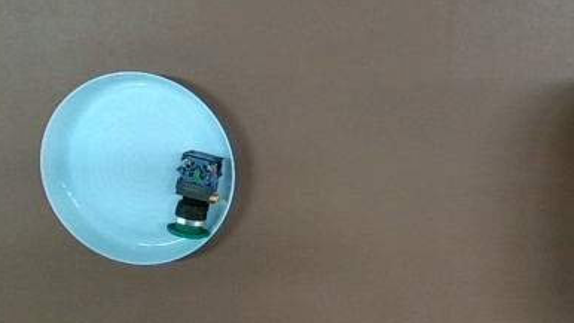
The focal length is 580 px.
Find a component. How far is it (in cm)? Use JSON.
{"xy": [195, 191], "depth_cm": 52.7}
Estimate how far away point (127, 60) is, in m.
0.544
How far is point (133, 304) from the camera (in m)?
0.591
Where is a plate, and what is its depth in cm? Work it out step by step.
Position in the image: (109, 151)
Edge pixels: (40, 168), (235, 168)
Size in the image = 235 - 40 = 195 px
Real size ≈ 18.9 cm
Distance = focal length × real size / size in the image = 580 × 18.9 / 195 = 56.2 cm
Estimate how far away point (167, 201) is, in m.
0.566
